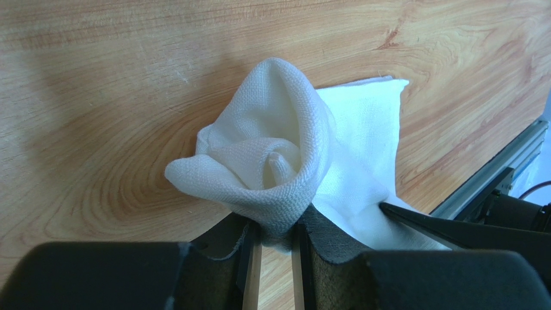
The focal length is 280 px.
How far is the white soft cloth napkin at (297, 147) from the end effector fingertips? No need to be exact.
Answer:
4cm away.
